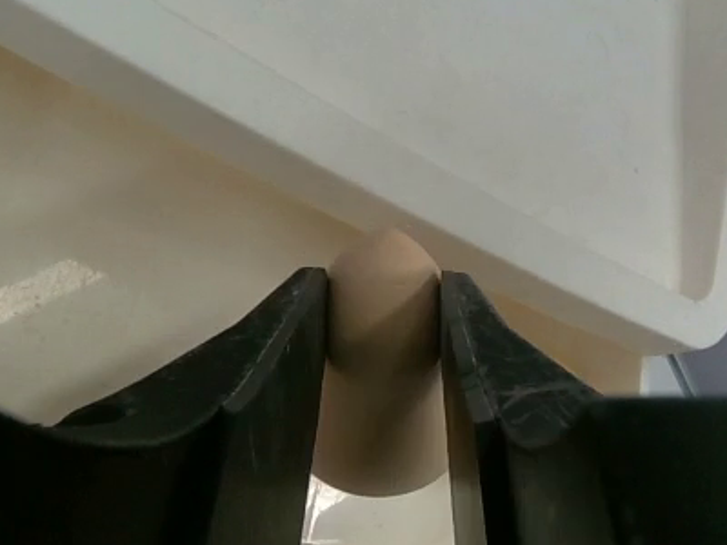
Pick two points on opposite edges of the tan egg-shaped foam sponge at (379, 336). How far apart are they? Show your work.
Physical size: about 5.3 cm
Edge pixels: (379, 231), (379, 496)
Size in pixels = 496 - 231 = 265 px
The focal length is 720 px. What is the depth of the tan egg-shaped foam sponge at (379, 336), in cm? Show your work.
Distance from the camera = focal length * physical size / size in pixels = 720 * 5.3 / 265 = 14.4 cm
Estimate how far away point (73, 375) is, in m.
0.199
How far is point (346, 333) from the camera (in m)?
0.136
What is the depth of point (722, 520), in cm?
3.1
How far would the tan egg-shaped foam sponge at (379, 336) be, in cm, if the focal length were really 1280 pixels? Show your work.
Distance from the camera = focal length * physical size / size in pixels = 1280 * 5.3 / 265 = 25.6 cm
